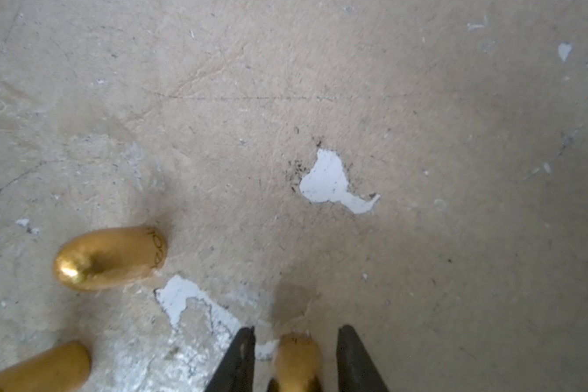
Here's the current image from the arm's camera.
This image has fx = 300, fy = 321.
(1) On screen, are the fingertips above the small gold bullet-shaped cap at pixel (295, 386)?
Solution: yes
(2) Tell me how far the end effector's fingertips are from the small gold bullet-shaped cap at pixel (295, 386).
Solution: 1.3cm
